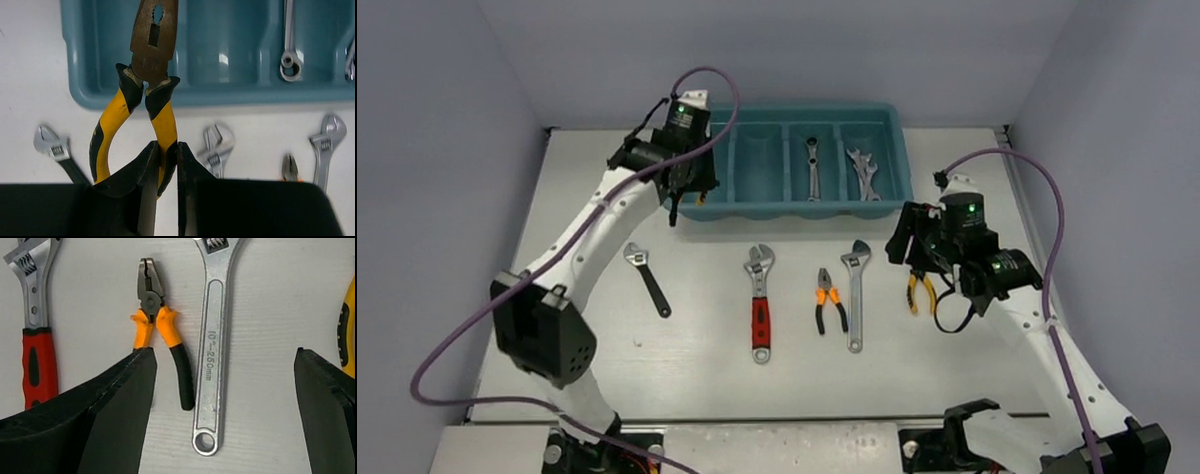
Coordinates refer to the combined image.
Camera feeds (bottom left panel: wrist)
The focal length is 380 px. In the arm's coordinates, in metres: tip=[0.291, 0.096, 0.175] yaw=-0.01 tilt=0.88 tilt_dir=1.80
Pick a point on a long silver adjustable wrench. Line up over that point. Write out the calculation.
Long silver adjustable wrench: pixel (217, 315)
Where the gripper would land: (283, 327)
Gap right in the picture ≈ -0.055 m
Gap up in the picture ≈ 0.009 m
Picture right, in the arm's axes = (cos(yaw), sin(yaw)) = (cos(-0.01), sin(-0.01)) = (1.000, -0.010)
Picture up, in the arm's axes = (-sin(yaw), cos(yaw)) = (0.010, 1.000)
Move = gap right · picture right + gap up · picture up = -0.055 · (1.000, -0.010) + 0.009 · (0.010, 1.000) = (-0.055, 0.010) m
New position = tip + move = (0.291, 0.096) + (-0.055, 0.010) = (0.236, 0.106) m
Length of the move = √((-0.055)² + 0.010²) = 0.056 m
Already lined up (within 0.02 m)? 0.056 ≥ 0.02, so no
